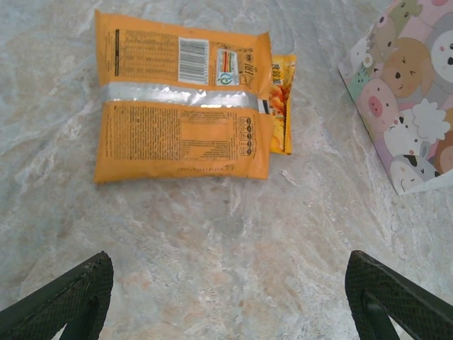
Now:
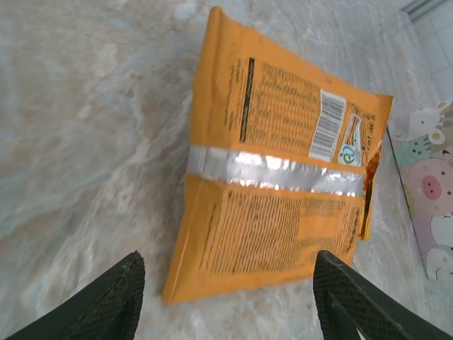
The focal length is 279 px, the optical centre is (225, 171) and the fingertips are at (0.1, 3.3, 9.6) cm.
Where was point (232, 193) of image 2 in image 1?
[116, 106]
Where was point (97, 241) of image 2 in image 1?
[56, 153]
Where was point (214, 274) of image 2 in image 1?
[117, 160]
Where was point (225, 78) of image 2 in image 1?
[103, 44]
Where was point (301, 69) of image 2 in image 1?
[159, 28]
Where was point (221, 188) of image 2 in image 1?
[109, 105]
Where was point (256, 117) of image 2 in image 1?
[124, 60]
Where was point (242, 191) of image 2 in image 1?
[123, 105]
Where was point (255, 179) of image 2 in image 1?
[130, 97]
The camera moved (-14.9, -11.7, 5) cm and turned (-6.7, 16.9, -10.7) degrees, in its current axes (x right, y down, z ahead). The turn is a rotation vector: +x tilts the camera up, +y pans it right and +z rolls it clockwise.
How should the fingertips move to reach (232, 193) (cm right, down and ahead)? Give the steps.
Same point in image 1: (116, 106)
Lens distortion: small
Without the rotation = (116, 106) rotated by (6.7, -16.9, 10.7) degrees = (20, 22)
Disparity in x = 20 − 232 = -212 px
Pixels from centre = 20 − 225 = -205 px
Depth = (focal length × move right − pixels from centre × move ahead) / disparity = (279 × (-14.9) − (-205) × 5) / (-212) = (-4157.1 − (-1025)) / (-212) = -3132.1 / (-212) = 14.8 cm
Right of the camera = (x − centre x) × depth / focal length = (232 − 225) × 14.8 / 279 = 0.4 cm
Down from the camera = (y − centre y) × depth / focal length = (193 − 171) × 14.8 / 279 = 1.2 cm
From the fingertips = (right, down, depth) − fingertips = (0.4, 1.2, 14.8) − (0.1, 3.3, 9.6) = (0.3, -2.1, 5.2) cm
If I closed now, would that point be between the fingertips? no
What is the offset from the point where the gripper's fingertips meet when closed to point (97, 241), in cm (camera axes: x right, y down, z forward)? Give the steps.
Same point in image 1: (56, 153)
Lens distortion: small
Without the rotation = (56, 153) rotated by (6.7, -16.9, 10.7) degrees = (-80, 60)
Disparity in y = 60 − 241 = -181 px
Pixels from centre = 60 − 171 = -111 px
Depth = (focal length × move down − pixels from centre × move ahead) / disparity = (279 × (-11.7) − (-111) × 5) / (-181) = (-3264.3 − (-555)) / (-181) = -2709.3 / (-181) = 15.0 cm
Right of the camera = (x − centre x) × depth / focal length = (97 − 225) × 15.0 / 279 = -6.9 cm
Down from the camera = (y − centre y) × depth / focal length = (241 − 171) × 15.0 / 279 = 3.8 cm
From the fingertips = (right, down, depth) − fingertips = (-6.9, 3.8, 15.0) − (0.1, 3.3, 9.6) = (-7.0, 0.5, 5.4) cm
If I closed now, would that point be between the fingertips? no
